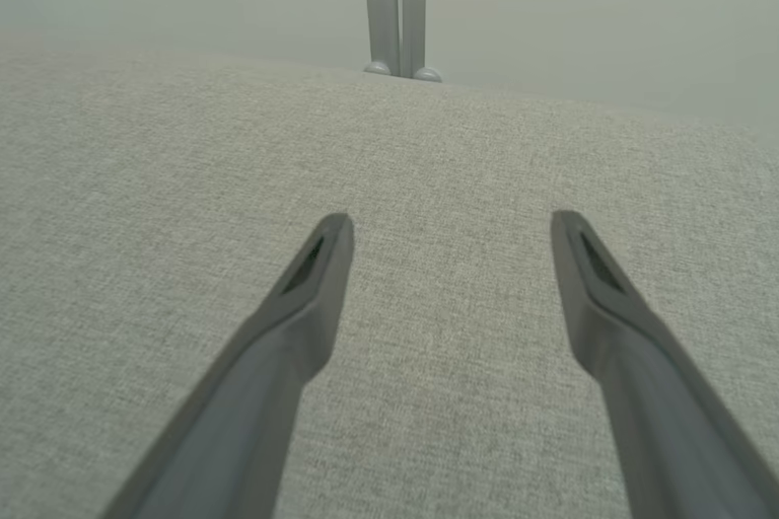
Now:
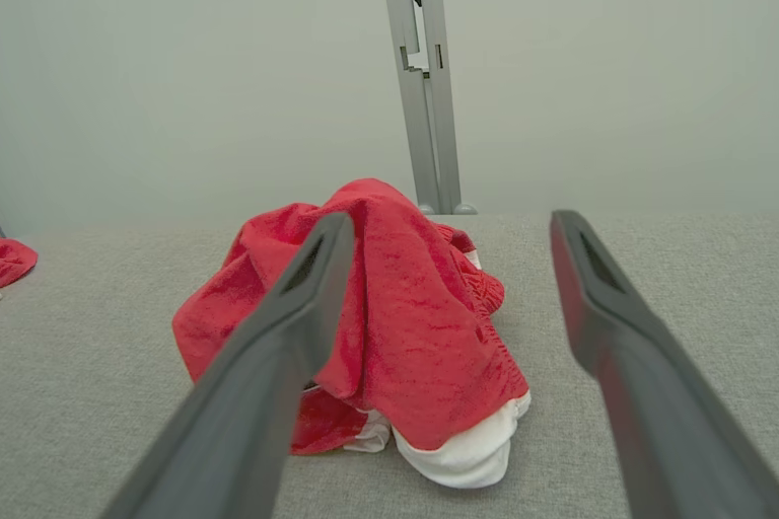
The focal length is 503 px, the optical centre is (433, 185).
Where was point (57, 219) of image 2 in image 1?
out of view
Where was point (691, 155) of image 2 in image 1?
[719, 50]
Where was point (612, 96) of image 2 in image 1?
out of view
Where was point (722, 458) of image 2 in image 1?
on the gripper
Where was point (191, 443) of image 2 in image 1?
on the gripper
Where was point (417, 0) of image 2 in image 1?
out of view
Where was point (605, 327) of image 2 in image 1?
on the gripper
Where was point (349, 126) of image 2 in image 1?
out of view
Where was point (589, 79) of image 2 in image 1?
out of view
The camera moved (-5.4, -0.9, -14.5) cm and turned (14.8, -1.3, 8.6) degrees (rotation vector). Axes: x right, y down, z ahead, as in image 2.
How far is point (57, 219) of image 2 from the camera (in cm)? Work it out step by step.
Same point in image 1: out of view, so can't triangulate
Depth ≈ 100.9 cm
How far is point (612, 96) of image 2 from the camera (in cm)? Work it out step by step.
Same point in image 1: out of view, so can't triangulate
Depth ≈ 70.9 cm
